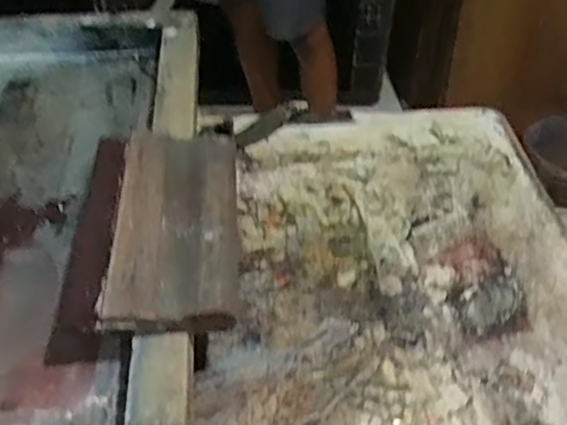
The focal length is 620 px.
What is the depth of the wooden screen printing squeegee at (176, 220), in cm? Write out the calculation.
Edges: (155, 133), (155, 332)
Actual span: about 15.0 cm
Span in the image = 332 - 133 = 199 px
Distance = focal length * actual span / span in the image = 620 * 15.0 / 199 = 46.7 cm
